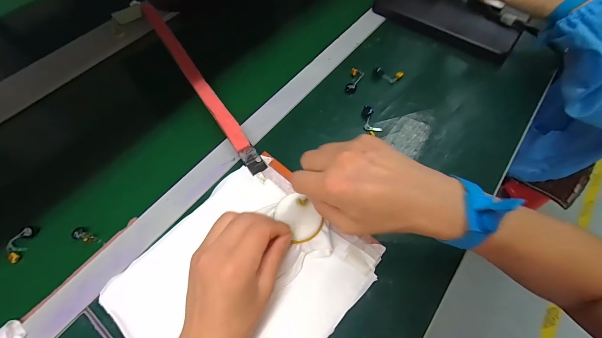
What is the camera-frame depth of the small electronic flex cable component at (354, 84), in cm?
43.7
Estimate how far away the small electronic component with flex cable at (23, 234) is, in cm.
33.9
